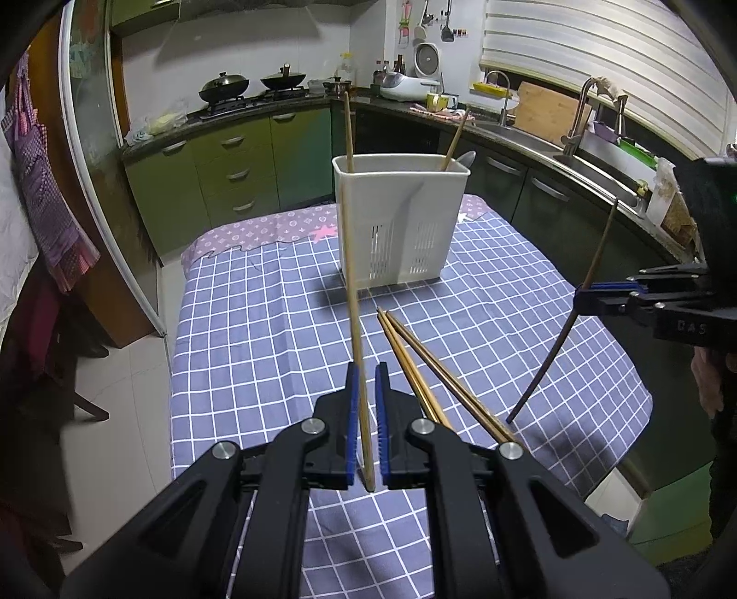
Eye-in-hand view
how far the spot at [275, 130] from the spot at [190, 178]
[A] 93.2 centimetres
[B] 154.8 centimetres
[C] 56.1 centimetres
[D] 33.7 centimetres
C
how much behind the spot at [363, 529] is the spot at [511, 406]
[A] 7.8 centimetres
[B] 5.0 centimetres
A
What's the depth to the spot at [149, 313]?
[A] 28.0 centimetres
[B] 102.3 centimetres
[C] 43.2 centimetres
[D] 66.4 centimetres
B
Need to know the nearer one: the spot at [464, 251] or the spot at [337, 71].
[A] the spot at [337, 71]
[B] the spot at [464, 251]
B
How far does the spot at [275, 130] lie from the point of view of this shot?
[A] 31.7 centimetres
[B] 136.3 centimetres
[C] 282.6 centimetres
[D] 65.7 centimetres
B
